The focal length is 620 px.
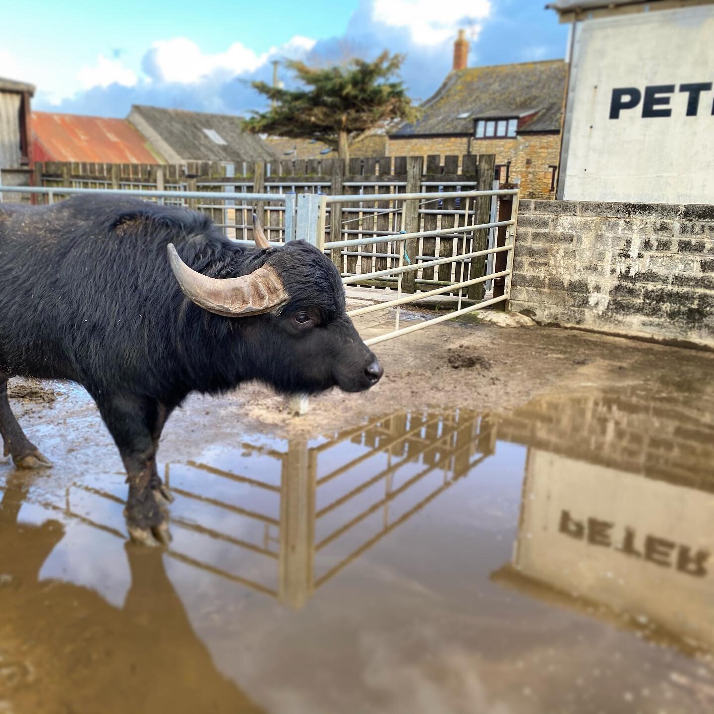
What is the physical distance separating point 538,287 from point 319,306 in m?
4.89

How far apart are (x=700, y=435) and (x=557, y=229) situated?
3.44 metres

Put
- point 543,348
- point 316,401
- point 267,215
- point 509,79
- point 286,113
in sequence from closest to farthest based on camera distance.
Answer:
point 316,401 → point 543,348 → point 267,215 → point 286,113 → point 509,79

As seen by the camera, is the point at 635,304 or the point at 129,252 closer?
the point at 129,252

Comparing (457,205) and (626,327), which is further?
(457,205)

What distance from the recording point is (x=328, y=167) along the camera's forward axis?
9477 millimetres

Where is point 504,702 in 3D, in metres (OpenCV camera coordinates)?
(0.44, 1.04, 1.88)

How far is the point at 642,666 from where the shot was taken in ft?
6.66

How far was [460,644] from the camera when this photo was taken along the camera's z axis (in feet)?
6.95

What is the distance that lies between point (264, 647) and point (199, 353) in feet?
4.33

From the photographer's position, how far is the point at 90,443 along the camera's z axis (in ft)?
12.5

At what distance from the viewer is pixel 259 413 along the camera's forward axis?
4301mm

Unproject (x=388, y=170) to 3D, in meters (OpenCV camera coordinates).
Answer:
(0.44, -2.62, 8.78)

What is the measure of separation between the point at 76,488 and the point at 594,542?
255 centimetres

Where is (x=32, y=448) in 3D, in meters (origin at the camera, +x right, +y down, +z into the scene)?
(-1.80, 0.51, 3.47)

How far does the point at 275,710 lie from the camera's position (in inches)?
73.4

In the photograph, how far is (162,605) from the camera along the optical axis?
92.0 inches

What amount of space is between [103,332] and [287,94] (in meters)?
22.7

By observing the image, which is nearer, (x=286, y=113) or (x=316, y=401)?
(x=316, y=401)

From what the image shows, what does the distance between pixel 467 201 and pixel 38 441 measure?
5437mm

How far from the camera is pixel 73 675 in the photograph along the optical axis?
78.4 inches

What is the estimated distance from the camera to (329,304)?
281 centimetres

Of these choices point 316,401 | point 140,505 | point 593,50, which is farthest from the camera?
point 593,50
